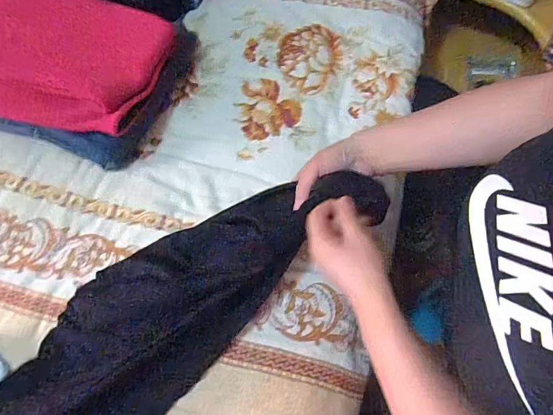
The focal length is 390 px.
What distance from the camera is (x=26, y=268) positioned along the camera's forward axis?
1.794 feet

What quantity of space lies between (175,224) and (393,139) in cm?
31.7

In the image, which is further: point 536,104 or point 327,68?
point 327,68

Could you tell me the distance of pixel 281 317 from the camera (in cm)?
50.8

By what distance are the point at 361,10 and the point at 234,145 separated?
0.343 metres

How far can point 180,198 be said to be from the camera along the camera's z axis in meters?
0.573

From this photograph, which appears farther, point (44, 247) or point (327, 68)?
point (327, 68)

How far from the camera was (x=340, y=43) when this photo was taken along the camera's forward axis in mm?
655

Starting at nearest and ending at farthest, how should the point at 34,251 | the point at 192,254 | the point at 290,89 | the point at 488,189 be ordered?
1. the point at 488,189
2. the point at 192,254
3. the point at 34,251
4. the point at 290,89

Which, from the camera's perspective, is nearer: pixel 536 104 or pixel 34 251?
pixel 536 104

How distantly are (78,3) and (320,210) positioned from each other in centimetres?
52.2

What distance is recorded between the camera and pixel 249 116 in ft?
2.007

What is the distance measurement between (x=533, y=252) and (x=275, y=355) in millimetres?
333

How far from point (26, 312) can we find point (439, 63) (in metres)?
0.902

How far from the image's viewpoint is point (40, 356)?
0.482 metres

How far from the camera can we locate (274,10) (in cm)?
68.2

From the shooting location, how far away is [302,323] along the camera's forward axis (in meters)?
0.507

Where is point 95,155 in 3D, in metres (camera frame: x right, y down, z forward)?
(-0.271, -0.080, 0.600)

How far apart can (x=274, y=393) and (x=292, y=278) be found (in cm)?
13.4

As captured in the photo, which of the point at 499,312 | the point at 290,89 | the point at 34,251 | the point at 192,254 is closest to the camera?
the point at 499,312

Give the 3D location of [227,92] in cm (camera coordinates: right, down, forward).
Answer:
(-8.0, -19.0, 63.8)

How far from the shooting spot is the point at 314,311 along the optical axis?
0.511 meters

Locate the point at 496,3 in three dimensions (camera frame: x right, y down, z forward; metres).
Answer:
(0.448, -0.415, 0.753)
